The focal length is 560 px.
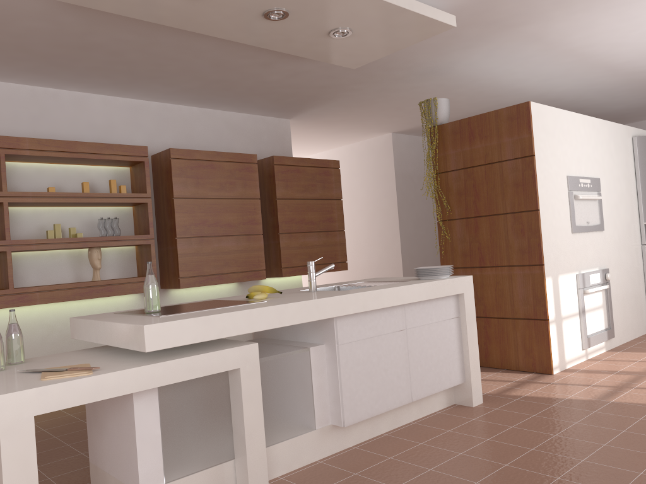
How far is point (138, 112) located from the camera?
497 cm

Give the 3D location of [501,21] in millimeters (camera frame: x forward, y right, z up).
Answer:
(3824, 1218, 1512)

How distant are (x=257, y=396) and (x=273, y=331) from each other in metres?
0.75

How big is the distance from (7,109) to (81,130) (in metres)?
0.55

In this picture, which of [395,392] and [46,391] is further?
[395,392]

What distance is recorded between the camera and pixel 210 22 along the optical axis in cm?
316

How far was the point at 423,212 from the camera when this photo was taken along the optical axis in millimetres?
7625

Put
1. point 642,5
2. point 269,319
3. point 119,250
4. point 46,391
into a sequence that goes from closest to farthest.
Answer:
point 46,391 < point 269,319 < point 642,5 < point 119,250

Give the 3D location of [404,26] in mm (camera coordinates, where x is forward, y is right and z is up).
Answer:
(3435, 502, 1323)

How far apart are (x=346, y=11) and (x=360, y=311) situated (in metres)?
1.68

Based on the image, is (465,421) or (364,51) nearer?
(465,421)

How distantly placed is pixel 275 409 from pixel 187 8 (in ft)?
6.91

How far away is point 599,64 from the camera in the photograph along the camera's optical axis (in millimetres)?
5001

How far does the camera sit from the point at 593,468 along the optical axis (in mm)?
2399

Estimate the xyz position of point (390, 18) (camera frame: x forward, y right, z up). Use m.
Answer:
(3.30, 0.40, 1.32)

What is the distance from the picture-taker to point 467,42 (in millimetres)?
4185

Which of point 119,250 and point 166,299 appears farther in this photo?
point 166,299

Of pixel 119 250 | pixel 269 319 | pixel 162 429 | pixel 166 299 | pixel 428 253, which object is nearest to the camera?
pixel 162 429

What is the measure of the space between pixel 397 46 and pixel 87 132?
265 centimetres

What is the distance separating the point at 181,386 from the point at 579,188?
362 centimetres

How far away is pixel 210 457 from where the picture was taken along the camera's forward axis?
2349 mm

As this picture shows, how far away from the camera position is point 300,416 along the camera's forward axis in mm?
2684

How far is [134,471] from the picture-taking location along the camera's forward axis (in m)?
2.17
